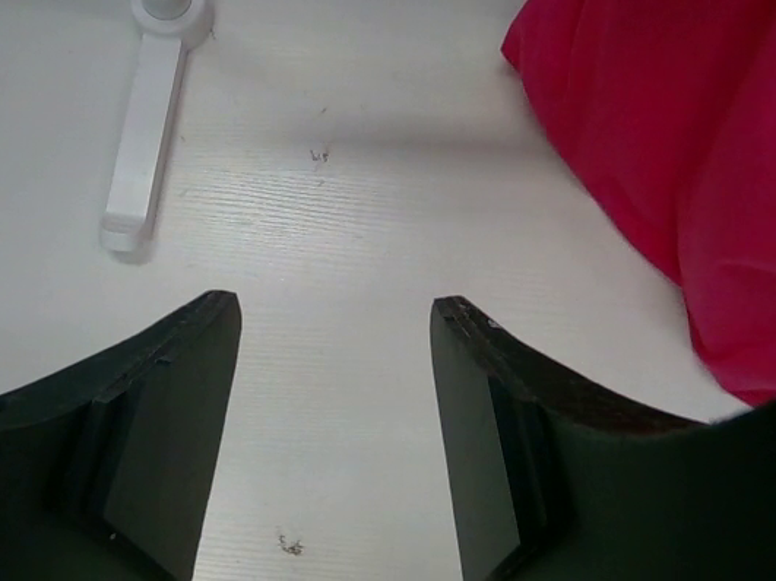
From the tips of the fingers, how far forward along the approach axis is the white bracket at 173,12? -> around 30.4cm
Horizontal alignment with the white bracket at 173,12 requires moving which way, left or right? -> left
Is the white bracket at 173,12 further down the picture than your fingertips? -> no
